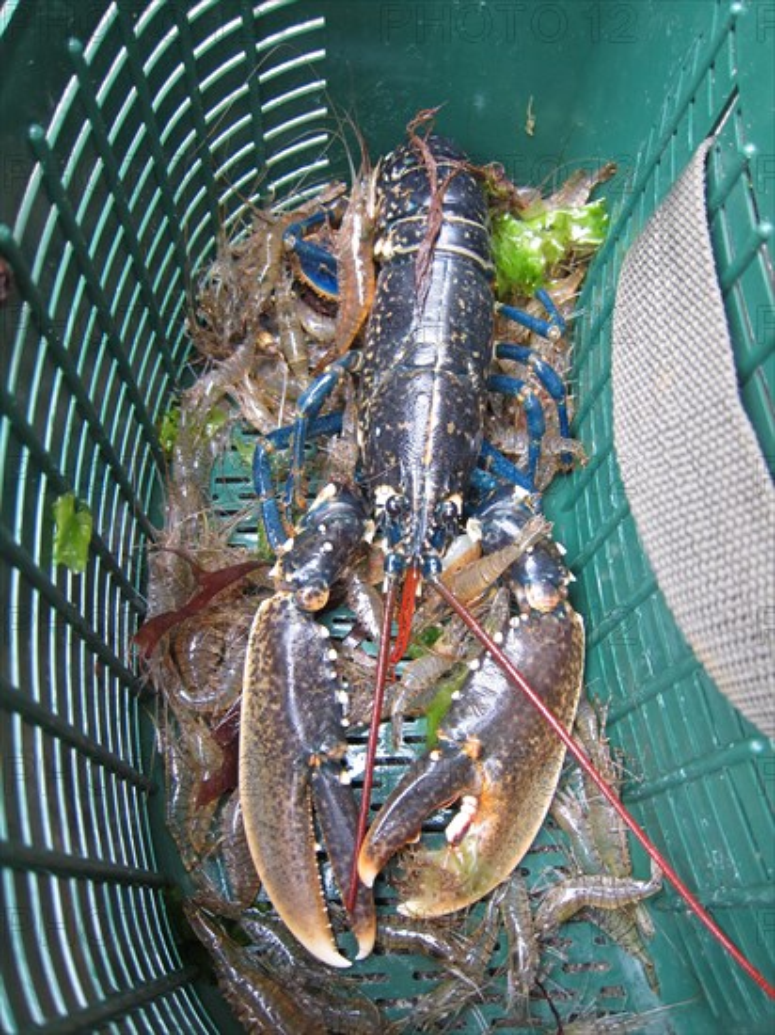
What is the distance between the camera and the green seaweed @ (542, 243)? A rough figure will do.
68 centimeters from the camera.
